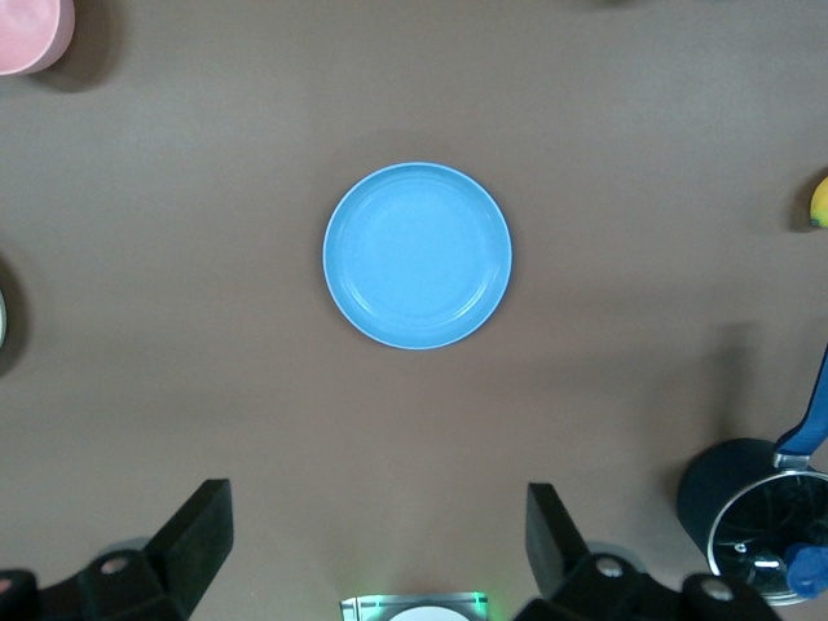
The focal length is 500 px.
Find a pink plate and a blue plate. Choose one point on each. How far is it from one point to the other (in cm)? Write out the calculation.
Pink plate: pixel (35, 26), depth ≈ 49.3 cm
Blue plate: pixel (418, 246), depth ≈ 54.1 cm
Offset across the image ≈ 43.5 cm
Depth offset = 54.1 − 49.3 = 4.8 cm
Total distance = √(offset across the image² + depth offset²) = √(43.5² + 4.8²) = 43.8 cm
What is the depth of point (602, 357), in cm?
57.5
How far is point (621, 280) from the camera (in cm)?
55.4
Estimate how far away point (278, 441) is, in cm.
60.2
